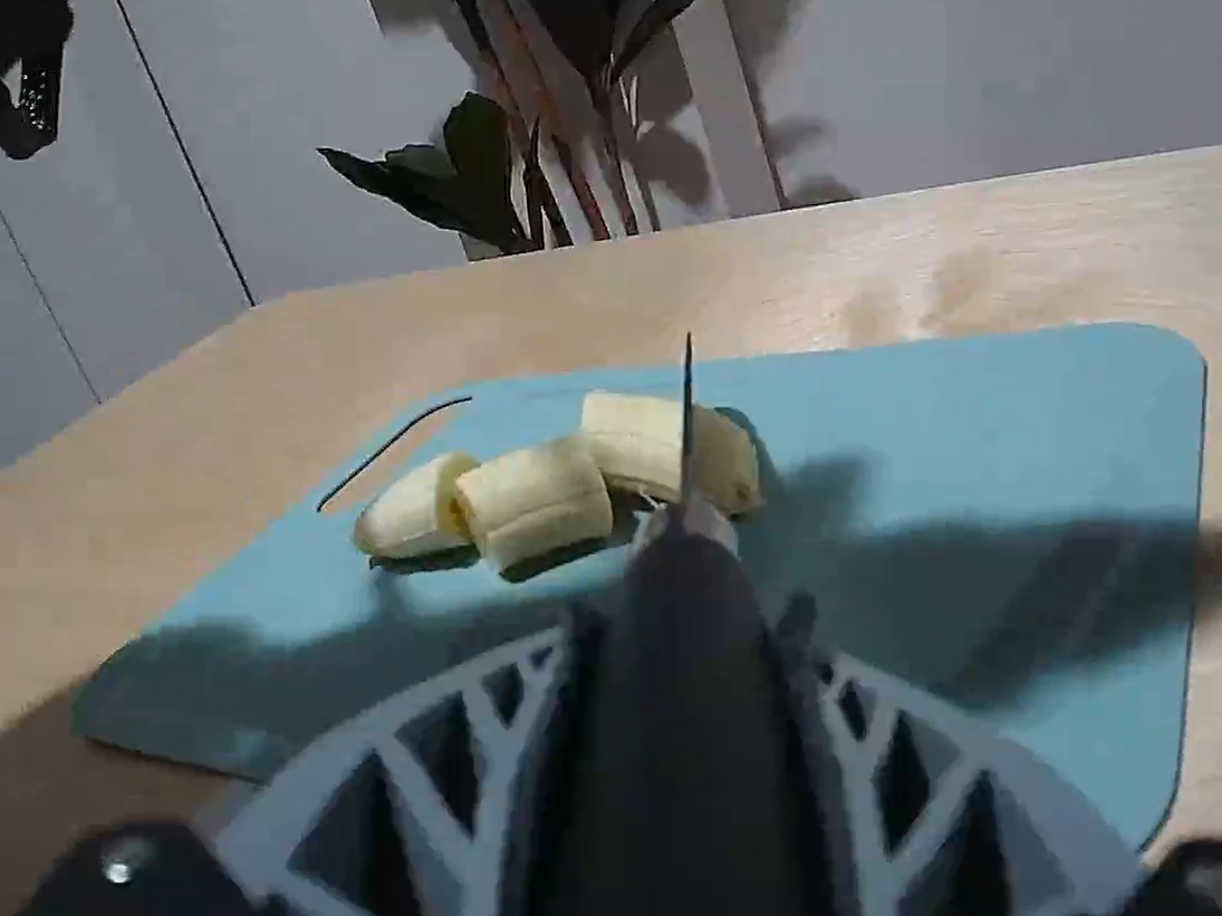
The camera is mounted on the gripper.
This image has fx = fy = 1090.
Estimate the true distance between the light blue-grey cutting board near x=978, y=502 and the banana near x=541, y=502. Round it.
10cm.
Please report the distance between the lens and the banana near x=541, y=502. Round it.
26cm.
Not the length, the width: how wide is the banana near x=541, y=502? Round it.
4cm.
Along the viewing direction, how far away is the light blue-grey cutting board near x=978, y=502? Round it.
25cm.
